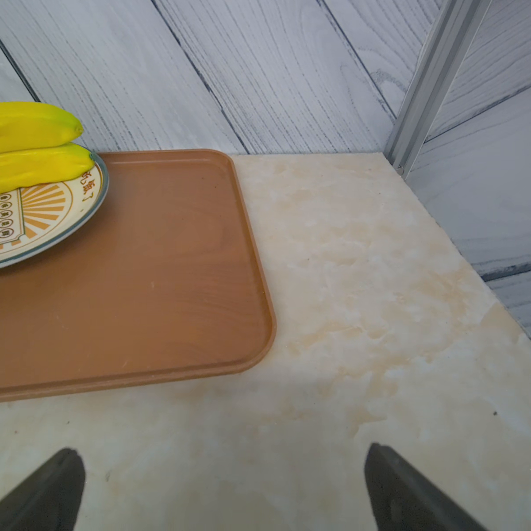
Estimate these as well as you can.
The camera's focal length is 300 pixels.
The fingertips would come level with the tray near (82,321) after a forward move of 11.3 centimeters.
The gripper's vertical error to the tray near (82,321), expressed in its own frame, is 3.0 centimeters down.
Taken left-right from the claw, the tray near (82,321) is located 10.3 centimeters left.
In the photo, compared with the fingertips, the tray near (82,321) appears higher.
